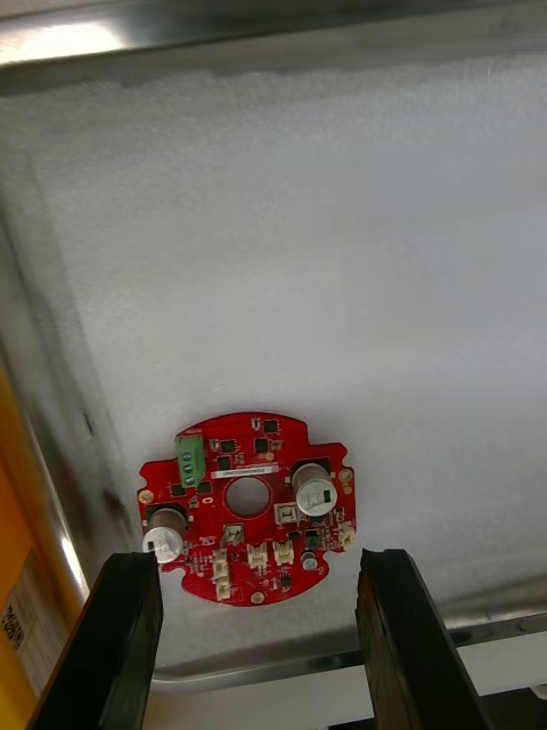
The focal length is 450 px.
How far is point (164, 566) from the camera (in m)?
0.191
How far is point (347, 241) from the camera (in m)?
0.164
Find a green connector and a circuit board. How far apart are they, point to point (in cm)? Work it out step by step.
Green connector: at (190, 454), depth ≈ 17.7 cm
Circuit board: at (276, 549), depth ≈ 19.3 cm
Offset across the image ≈ 5.6 cm
Depth offset = 19.3 - 17.7 = 1.6 cm
Total distance = sqrt(offset across the image^2 + depth offset^2) = sqrt(5.6^2 + 1.6^2) = 5.8 cm
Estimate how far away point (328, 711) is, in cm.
23.8
